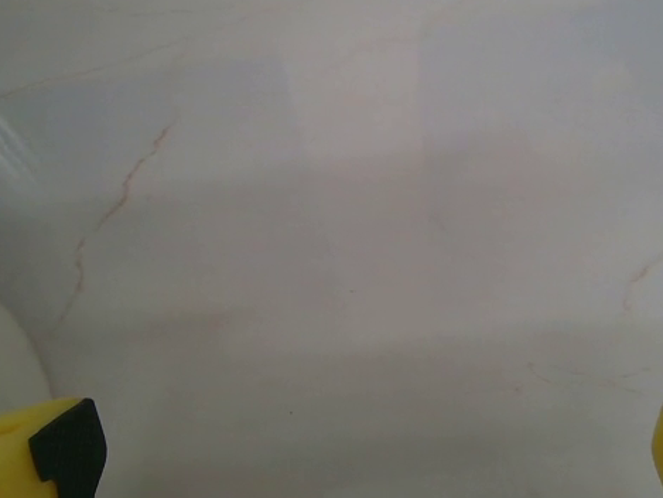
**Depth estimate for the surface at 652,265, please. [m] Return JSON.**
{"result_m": 0.17}

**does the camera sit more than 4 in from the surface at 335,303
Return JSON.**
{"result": true}

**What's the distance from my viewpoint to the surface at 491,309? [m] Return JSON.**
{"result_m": 0.17}

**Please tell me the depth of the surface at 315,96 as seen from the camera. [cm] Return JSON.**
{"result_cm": 24}

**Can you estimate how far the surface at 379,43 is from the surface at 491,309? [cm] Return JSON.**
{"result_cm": 15}

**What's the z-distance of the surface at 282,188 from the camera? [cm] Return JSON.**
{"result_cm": 21}

